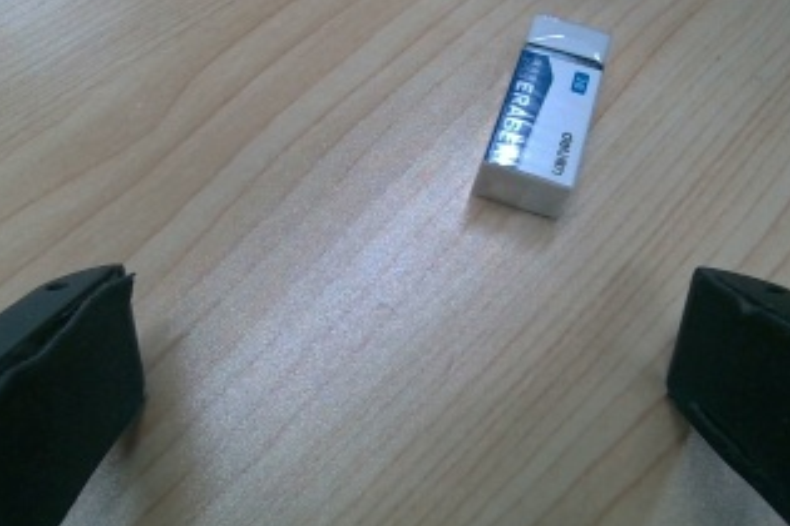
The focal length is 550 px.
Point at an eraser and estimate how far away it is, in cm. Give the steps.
Location: (542, 113)
Opposite edges: (504, 101), (587, 129)
Size in the image = √((587 − 504)² + (129 − 101)²) = 88 px
Real size ≈ 1.7 cm
Depth = focal length × real size ÷ size in the image = 550 × 1.7 ÷ 88 = 10.6 cm
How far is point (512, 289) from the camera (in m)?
0.104
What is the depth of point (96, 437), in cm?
7.5
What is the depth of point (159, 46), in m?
0.126
